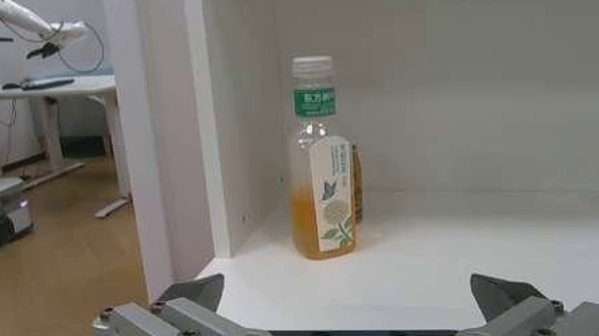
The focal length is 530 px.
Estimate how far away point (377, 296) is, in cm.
47.0
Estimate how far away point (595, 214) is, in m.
0.62
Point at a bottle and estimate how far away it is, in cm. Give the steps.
Location: (321, 152)
Edges: (316, 56), (325, 259)
Span in the image = √((325 - 316)² + (259 - 56)²) = 203 px
Actual span ≈ 20.4 cm
Distance = focal length · actual span / span in the image = 530 · 20.4 / 203 = 53.3 cm
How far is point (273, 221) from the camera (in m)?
0.67
